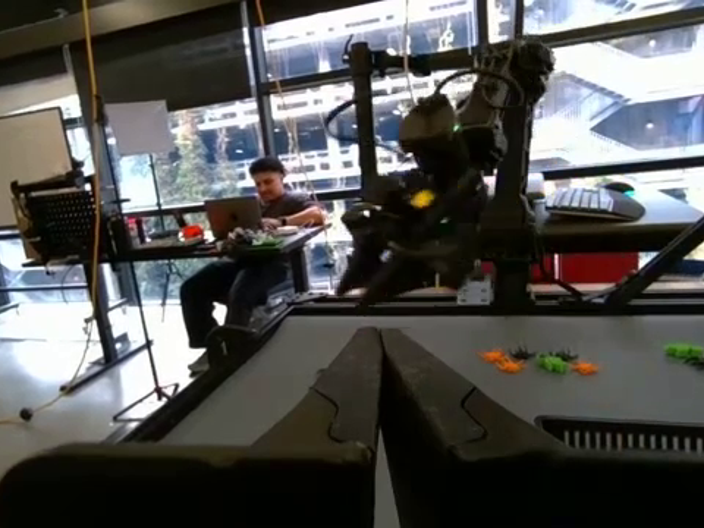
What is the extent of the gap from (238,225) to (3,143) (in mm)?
1459

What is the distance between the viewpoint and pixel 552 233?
109.9 cm

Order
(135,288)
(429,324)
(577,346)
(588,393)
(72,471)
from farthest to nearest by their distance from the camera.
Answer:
1. (135,288)
2. (429,324)
3. (577,346)
4. (588,393)
5. (72,471)

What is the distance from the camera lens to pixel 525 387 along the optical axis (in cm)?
52.1

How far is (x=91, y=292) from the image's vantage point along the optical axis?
2.625 metres

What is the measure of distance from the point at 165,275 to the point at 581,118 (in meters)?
2.971

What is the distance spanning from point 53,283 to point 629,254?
404.7cm

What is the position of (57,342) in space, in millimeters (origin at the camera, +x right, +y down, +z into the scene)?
(-2213, 590, 3408)

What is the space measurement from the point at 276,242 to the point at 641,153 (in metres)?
2.249

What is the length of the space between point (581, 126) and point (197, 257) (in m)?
2.374

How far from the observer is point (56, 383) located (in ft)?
8.961

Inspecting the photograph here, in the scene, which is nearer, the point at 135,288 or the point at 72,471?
the point at 72,471

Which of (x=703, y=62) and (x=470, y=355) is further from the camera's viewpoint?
(x=703, y=62)

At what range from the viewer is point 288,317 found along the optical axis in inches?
32.17

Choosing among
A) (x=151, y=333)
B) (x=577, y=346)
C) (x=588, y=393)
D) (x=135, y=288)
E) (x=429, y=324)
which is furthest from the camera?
(x=151, y=333)

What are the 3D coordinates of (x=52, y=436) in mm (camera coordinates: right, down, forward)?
(-1445, 830, 2170)

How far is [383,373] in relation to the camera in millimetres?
83

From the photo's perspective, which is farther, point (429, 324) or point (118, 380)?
point (118, 380)

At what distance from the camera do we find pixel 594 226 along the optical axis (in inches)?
42.67

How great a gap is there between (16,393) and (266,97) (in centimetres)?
241.0

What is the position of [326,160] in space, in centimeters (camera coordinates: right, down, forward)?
(-18.0, -69.9, 322.1)

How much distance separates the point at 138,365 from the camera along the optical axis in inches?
113.21

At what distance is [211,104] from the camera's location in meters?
3.231
